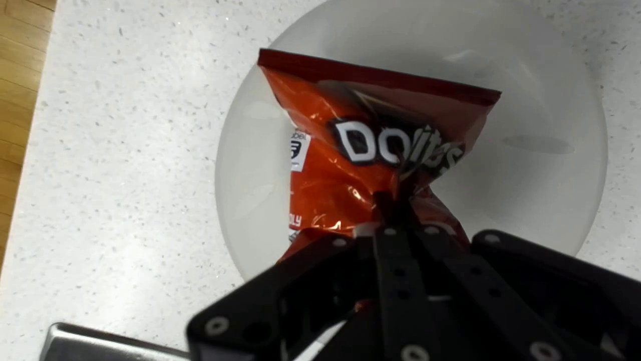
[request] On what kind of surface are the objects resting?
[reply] A white speckled countertop
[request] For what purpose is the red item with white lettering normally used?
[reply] Holding snack chips
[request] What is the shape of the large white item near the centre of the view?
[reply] It is round.
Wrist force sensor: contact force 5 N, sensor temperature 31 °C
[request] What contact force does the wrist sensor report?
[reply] 5 N
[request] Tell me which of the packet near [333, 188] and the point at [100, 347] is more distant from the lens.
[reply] The point at [100, 347]
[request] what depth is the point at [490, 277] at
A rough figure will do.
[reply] 96 millimetres
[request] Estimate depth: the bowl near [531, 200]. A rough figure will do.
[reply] 269 millimetres
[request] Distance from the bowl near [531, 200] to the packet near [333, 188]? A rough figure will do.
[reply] 185 millimetres
